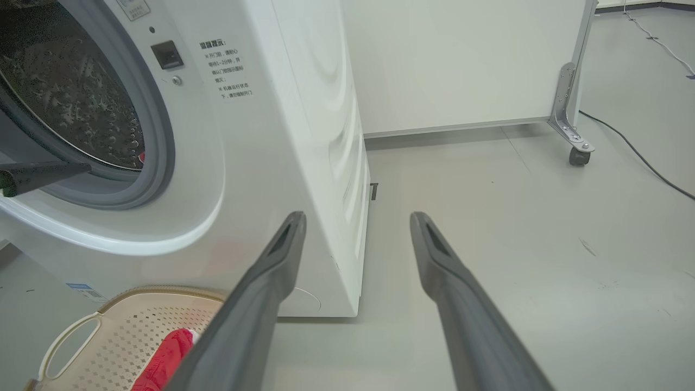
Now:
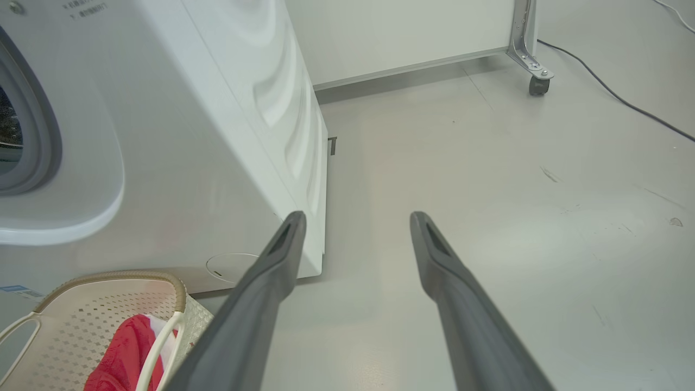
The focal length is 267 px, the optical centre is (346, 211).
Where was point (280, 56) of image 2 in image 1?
[346, 115]
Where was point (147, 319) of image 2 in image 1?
[191, 334]
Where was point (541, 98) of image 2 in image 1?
[580, 169]
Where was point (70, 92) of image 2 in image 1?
[194, 142]
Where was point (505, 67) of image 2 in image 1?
[545, 134]
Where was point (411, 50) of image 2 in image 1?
[457, 112]
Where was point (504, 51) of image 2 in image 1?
[545, 120]
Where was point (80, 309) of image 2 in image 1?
[135, 316]
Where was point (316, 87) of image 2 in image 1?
[365, 135]
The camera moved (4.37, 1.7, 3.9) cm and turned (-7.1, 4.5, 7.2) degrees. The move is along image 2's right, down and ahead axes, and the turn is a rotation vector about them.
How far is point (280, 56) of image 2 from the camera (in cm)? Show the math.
Match in image 1: (346, 115)
Lens distortion: small
Without the rotation = (346, 115) rotated by (7.1, -4.5, -7.2) degrees = (309, 77)
Shift in x = 309 - 280 = 29 px
Pixels from centre = 309 - 346 = -37 px
Depth = (focal length × move right - pixels from centre × move ahead) / shift = (267 × 4.37 - (-37) × 3.9) / 29 = (1166.79 - (-144.3)) / 29 = 1311.09 / 29 = 45.2 cm
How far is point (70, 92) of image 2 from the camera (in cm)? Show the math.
Match in image 1: (194, 142)
Lens distortion: too large to triangulate
Estimated depth ≈ 21.7 cm
